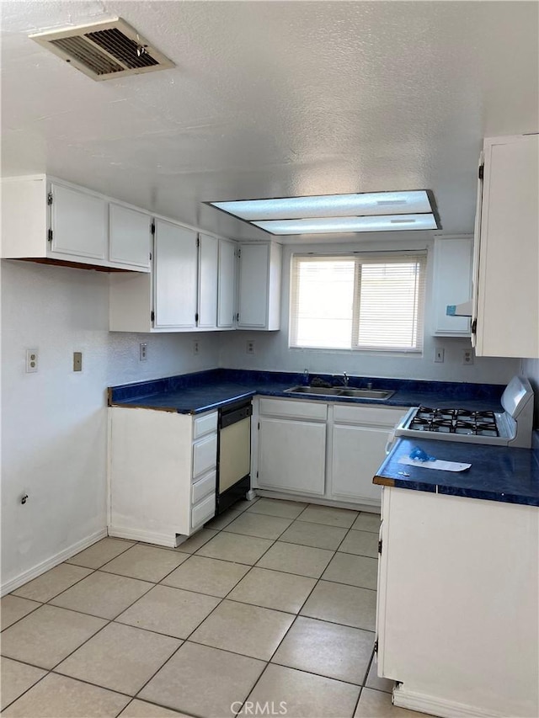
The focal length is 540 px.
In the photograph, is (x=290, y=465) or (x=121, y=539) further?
(x=290, y=465)

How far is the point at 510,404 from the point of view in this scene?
10.2ft

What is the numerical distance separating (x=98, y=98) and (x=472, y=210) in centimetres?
229

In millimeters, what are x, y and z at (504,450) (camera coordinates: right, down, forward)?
(1131, 443, 2604)

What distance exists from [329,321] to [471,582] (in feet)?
10.1

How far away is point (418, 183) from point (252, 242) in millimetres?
2268

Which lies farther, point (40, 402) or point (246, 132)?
point (40, 402)

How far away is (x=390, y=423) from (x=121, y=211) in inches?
94.3

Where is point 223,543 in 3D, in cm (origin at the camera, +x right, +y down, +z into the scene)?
(-30, 121, 353)

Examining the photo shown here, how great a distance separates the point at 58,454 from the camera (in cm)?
320

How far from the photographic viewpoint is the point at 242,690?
2.13m

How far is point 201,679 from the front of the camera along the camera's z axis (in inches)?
86.2

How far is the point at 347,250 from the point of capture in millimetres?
4684

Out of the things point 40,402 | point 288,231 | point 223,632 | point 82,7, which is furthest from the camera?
point 288,231

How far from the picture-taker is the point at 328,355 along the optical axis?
15.9 feet

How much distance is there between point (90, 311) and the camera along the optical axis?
3.40m

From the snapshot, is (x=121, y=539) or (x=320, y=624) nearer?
(x=320, y=624)

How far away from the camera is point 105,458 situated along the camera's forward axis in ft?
11.8

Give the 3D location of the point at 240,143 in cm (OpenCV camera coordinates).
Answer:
(-11, -84, 210)

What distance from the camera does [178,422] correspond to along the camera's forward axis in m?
3.47

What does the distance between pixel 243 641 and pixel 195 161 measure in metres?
2.16

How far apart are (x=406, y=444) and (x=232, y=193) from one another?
5.24 feet

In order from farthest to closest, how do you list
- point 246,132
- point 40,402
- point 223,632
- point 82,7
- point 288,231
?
1. point 288,231
2. point 40,402
3. point 223,632
4. point 246,132
5. point 82,7
